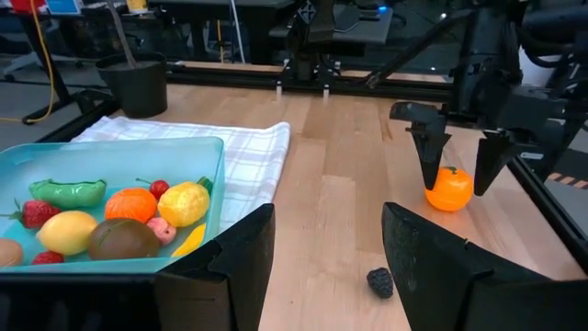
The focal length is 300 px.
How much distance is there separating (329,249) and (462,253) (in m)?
0.264

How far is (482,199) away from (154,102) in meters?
0.573

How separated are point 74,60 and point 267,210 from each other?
166.58 inches

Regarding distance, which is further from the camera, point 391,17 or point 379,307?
point 391,17

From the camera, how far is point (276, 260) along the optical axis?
0.308 meters

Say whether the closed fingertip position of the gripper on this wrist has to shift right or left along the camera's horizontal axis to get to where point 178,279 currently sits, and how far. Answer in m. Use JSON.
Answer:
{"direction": "left", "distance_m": 0.026}

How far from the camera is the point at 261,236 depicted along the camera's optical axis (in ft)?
0.273

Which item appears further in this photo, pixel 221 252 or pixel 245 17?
pixel 245 17

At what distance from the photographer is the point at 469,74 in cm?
33.1

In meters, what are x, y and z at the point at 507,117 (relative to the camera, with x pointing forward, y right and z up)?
(0.294, 0.210, 0.051)

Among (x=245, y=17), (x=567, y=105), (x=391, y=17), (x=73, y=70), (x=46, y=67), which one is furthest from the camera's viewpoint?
(x=73, y=70)

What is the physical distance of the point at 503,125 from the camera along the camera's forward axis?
300 mm

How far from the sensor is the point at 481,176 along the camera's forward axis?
0.372 m

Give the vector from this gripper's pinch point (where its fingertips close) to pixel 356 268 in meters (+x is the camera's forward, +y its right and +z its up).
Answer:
(0.192, 0.051, -0.083)

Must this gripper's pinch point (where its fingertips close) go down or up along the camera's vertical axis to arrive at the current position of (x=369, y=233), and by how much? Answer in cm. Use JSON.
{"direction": "down", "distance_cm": 5.5}

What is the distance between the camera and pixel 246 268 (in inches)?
2.79

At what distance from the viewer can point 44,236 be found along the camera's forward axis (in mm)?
286

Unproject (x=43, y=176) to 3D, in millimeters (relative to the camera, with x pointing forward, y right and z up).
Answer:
(370, -319, -9)

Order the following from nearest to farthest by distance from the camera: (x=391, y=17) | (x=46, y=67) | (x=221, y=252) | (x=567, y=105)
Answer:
(x=221, y=252)
(x=567, y=105)
(x=391, y=17)
(x=46, y=67)

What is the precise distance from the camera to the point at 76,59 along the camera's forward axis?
329.6 cm

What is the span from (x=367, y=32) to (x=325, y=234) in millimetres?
789

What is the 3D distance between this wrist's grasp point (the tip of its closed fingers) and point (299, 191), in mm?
291

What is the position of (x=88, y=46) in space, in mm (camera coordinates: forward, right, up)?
(3328, -2356, 1383)

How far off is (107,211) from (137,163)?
85 mm

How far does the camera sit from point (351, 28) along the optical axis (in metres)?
0.944

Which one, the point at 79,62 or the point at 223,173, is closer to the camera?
the point at 223,173

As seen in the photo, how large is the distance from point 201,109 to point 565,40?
1.813ft
